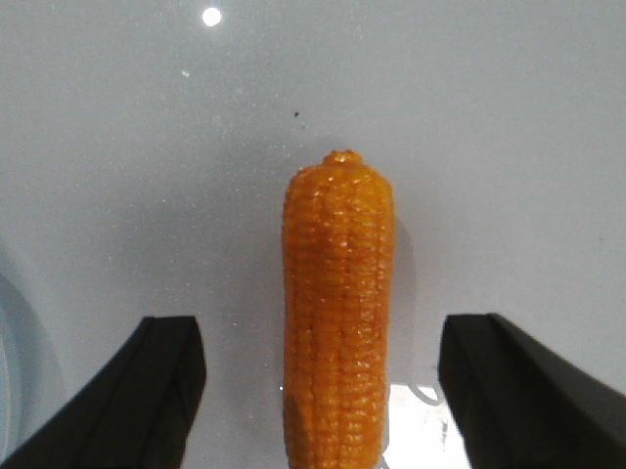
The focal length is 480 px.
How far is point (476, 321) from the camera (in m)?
0.11
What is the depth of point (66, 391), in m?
0.22
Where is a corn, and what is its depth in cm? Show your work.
Pixel: (337, 215)
Edge pixels: (286, 309), (387, 309)
Size in pixels = 387 − 286 = 101 px
Real size ≈ 3.7 cm
Distance = focal length × real size / size in pixels = 480 × 3.7 / 101 = 17.6 cm
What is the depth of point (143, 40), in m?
0.23
